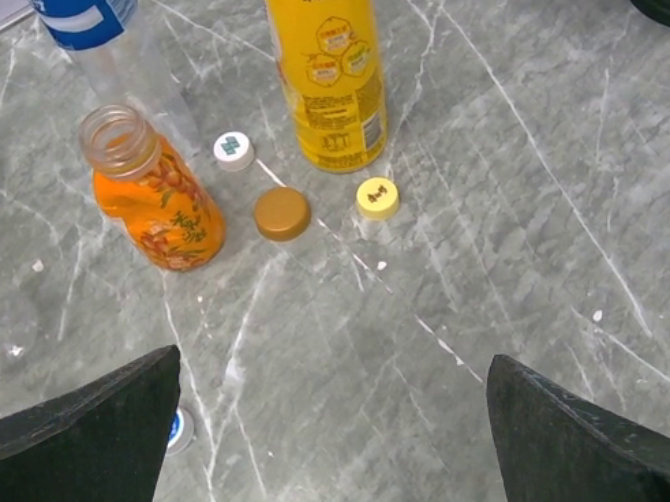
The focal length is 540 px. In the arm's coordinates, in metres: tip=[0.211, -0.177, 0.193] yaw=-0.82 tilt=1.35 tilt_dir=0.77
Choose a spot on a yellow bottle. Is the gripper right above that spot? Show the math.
Yellow bottle: pixel (321, 15)
Where the gripper would land: (374, 469)
Offset right in the image ≈ -0.019 m
Offset up in the image ≈ 0.214 m
Image right, in the arm's axes = (cos(yaw), sin(yaw)) = (cos(-0.82), sin(-0.82)) = (0.682, -0.731)
Image up, in the arm's axes = (-sin(yaw), cos(yaw)) = (0.731, 0.682)
Move = offset right × image right + offset up × image up = -0.019 × (0.682, -0.731) + 0.214 × (0.731, 0.682) = (0.143, 0.160) m
Goal = tip + move = (0.211, -0.177) + (0.143, 0.160) = (0.354, -0.017) m
Distance to move = √(0.143² + 0.160²) = 0.215 m
Lined up (within 0.02 m)? 0.215 ≥ 0.02, so no
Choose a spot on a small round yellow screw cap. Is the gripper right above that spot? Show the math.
Small round yellow screw cap: pixel (375, 194)
Where the gripper would land: (374, 469)
Offset right in the image ≈ 0.003 m
Offset up in the image ≈ 0.185 m
Image right, in the arm's axes = (cos(yaw), sin(yaw)) = (cos(-0.82), sin(-0.82)) = (0.682, -0.731)
Image up, in the arm's axes = (-sin(yaw), cos(yaw)) = (0.731, 0.682)
Move = offset right × image right + offset up × image up = 0.003 × (0.682, -0.731) + 0.185 × (0.731, 0.682) = (0.137, 0.124) m
Goal = tip + move = (0.211, -0.177) + (0.137, 0.124) = (0.348, -0.053) m
Distance to move = √(0.137² + 0.124²) = 0.185 m
Lined up (within 0.02 m)? 0.185 ≥ 0.02, so no
